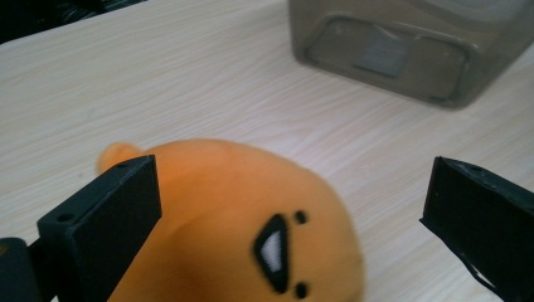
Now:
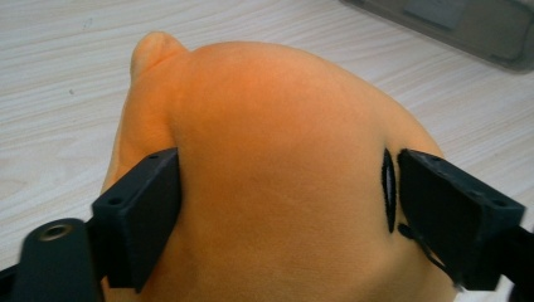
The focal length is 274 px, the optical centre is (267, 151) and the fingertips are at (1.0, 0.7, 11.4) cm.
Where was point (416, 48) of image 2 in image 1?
[365, 98]
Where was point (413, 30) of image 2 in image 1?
[361, 82]
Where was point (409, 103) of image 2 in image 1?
[359, 150]
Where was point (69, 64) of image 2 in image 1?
[78, 151]
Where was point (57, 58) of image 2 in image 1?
[68, 147]
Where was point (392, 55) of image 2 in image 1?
[344, 107]
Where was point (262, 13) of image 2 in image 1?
[232, 83]
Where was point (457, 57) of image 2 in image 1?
[401, 101]
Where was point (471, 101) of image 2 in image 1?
[413, 141]
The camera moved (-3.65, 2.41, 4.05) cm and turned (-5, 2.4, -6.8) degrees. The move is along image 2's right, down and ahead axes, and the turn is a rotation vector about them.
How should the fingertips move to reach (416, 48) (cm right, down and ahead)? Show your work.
Match in image 1: (365, 98)
Lens distortion: small
Corrected for the turn = (365, 98) rotated by (5, -2.4, 6.8) degrees = (361, 85)
Shift in x = 361 − 416 = -55 px
Pixels from centre = 361 − 267 = 94 px
Depth = (focal length × move right − pixels from centre × move ahead) / shift = (274 × (-3.65) − 94 × 4.05) / (-55) = (-1000.1 − 380.7) / (-55) = -1380.8 / (-55) = 25.1 cm
Right of the camera ≈ 13.8 cm
Down from the camera ≈ -9.5 cm
Offset = (right, down, depth) − fingertips = (13.8, -9.5, 25.1) − (1.0, 0.7, 11.4) = (12.8, -10.2, 13.7) cm
Would the fingertips close on that exact spot? no
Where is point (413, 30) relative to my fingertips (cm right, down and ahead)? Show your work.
Match in image 1: (361, 82)
Lens distortion: small
Corrected for the turn = (361, 82) rotated by (5, -2.4, 6.8) degrees = (359, 68)
Shift in x = 359 − 413 = -54 px
Pixels from centre = 359 − 267 = 92 px
Depth = (focal length × move right − pixels from centre × move ahead) / shift = (274 × (-3.65) − 92 × 4.05) / (-54) = (-1000.1 − 372.6) / (-54) = -1372.7 / (-54) = 25.4 cm
Right of the camera ≈ 13.7 cm
Down from the camera ≈ -11.3 cm
Offset = (right, down, depth) − fingertips = (13.7, -11.3, 25.4) − (1.0, 0.7, 11.4) = (12.7, -12.0, 14.0) cm
Would the fingertips close on that exact spot? no
